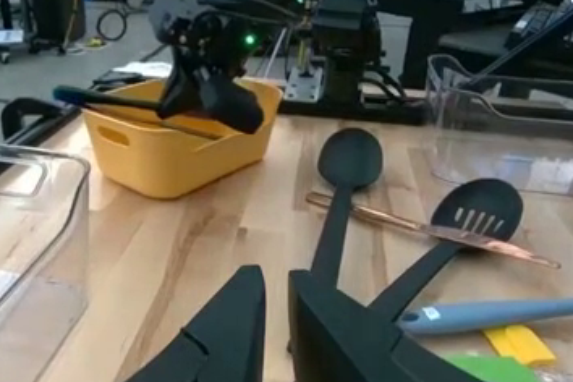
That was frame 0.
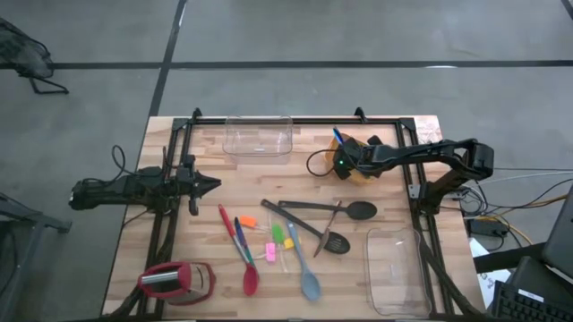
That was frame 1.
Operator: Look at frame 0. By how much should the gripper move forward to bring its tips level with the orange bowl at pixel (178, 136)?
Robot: 0.404 m
